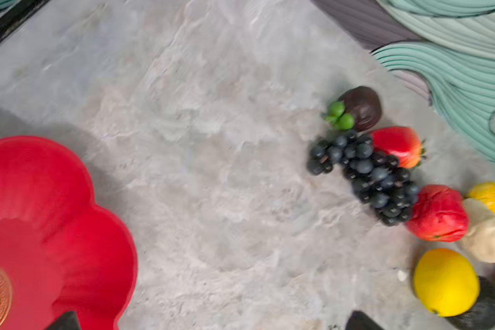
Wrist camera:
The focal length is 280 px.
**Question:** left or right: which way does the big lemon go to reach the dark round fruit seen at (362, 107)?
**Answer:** left

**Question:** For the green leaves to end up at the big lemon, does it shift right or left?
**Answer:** right

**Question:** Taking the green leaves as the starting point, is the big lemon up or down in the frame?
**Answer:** down

